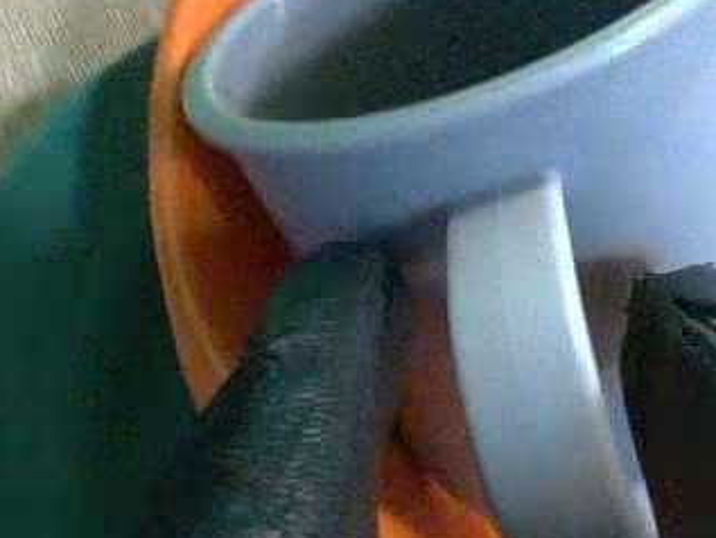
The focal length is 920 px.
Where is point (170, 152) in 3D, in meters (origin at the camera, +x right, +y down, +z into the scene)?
(-0.025, -0.016, 0.125)

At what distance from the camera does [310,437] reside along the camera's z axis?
0.225 feet

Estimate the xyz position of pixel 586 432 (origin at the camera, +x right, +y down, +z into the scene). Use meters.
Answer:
(0.020, 0.014, 0.081)

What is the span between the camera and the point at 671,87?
0.09m

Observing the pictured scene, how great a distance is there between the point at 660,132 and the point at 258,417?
53 millimetres

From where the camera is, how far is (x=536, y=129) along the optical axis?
9.0cm

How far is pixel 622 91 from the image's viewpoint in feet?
0.30

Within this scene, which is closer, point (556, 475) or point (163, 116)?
point (556, 475)

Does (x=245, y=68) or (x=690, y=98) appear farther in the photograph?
(x=245, y=68)

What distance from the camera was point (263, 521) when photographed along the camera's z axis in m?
0.06

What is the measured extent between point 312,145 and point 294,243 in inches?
0.78

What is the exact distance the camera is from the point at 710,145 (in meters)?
0.10

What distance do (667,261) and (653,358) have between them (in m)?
0.02

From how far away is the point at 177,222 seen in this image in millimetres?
119

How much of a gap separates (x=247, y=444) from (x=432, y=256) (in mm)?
40

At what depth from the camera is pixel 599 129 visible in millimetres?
92

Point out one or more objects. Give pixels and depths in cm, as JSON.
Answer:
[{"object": "grey mug", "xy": [565, 116], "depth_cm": 9.0}]
